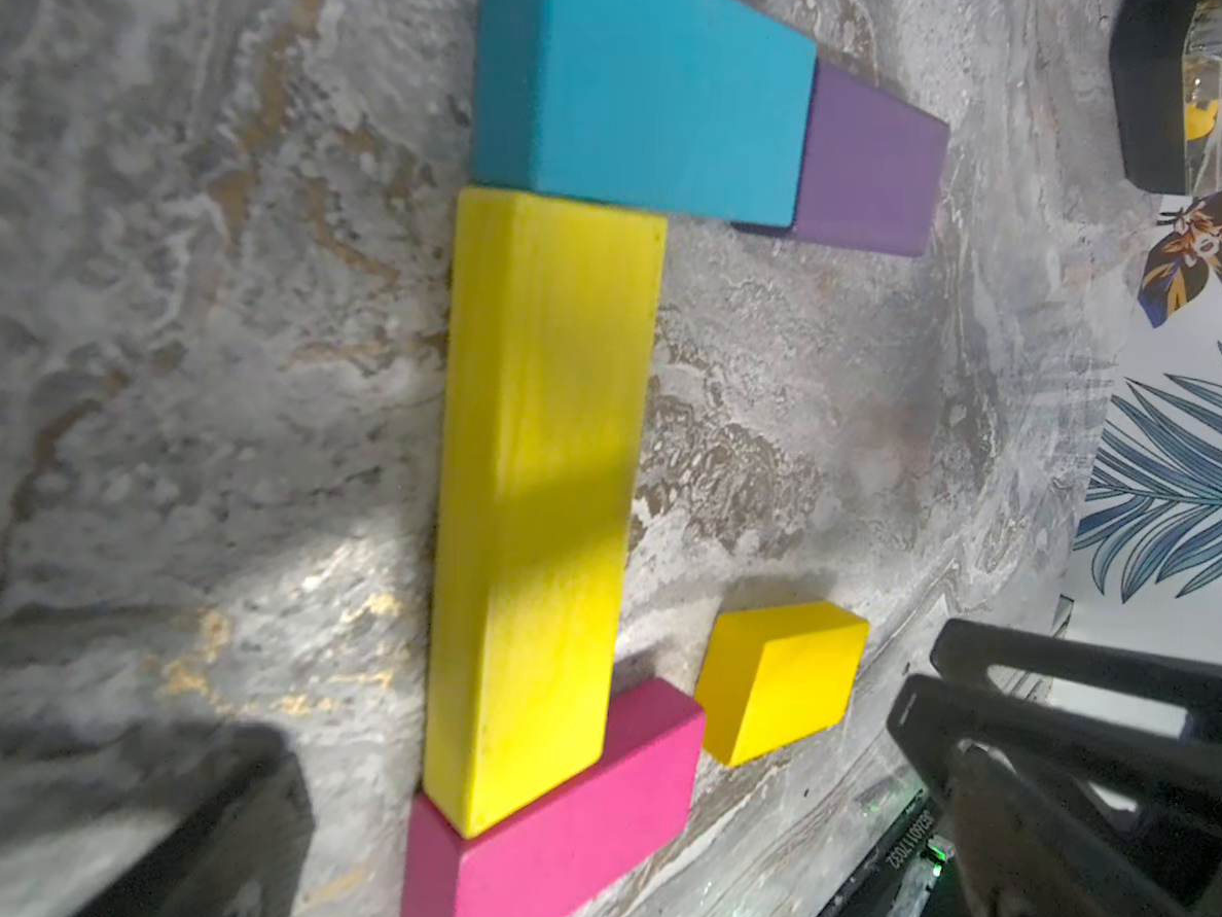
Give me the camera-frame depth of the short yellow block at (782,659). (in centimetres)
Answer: Roughly 16 cm
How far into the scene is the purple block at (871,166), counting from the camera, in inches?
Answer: Roughly 6 in
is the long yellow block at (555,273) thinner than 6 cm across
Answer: Yes
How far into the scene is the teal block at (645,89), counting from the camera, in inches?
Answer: Roughly 4 in
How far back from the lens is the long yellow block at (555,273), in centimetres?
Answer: Roughly 9 cm
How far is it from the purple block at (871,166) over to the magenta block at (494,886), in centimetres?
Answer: Roughly 14 cm
